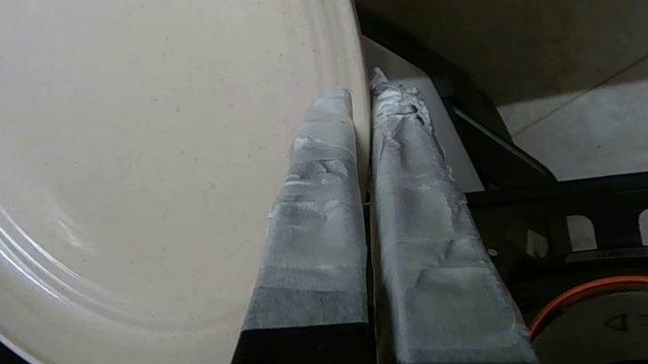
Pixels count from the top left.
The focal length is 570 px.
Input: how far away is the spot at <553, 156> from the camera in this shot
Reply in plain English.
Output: From the lens, the spot at <553, 156> is about 69.1 cm away.
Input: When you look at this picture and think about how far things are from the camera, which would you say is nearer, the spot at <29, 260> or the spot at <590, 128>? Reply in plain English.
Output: Between the spot at <29, 260> and the spot at <590, 128>, the one closer to the camera is the spot at <29, 260>.
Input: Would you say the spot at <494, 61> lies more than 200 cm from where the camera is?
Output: No.
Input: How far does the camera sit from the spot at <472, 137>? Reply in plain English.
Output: The spot at <472, 137> is at a depth of 51.8 cm.
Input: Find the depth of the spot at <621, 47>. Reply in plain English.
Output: The spot at <621, 47> appears at a camera distance of 61.3 cm.
